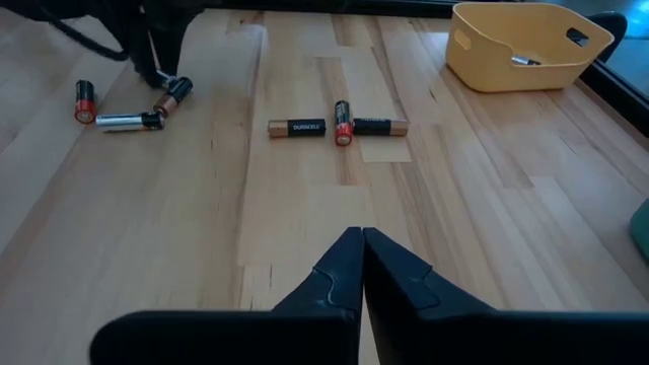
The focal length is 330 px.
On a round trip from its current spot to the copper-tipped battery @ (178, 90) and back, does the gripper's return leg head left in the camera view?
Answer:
No.
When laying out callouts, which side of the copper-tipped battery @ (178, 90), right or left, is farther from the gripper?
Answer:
Left.
